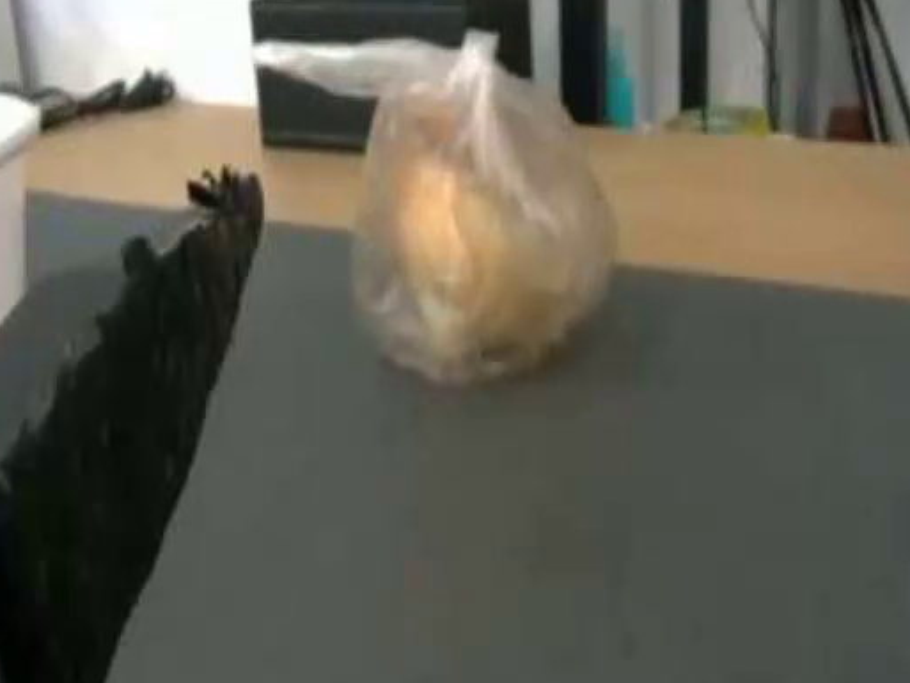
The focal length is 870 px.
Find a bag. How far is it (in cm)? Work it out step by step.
Pixel: (474, 231)
Edges: (353, 224), (576, 132)
Apparent span = sqrt((576 - 353)**2 + (224 - 132)**2) = 241 px
Actual span ~ 10.0 cm
Distance from the camera = focal length * actual span / apparent span = 870 * 10.0 / 241 = 36.1 cm
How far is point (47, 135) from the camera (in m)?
0.799
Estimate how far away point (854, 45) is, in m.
2.575
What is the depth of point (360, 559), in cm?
29.0
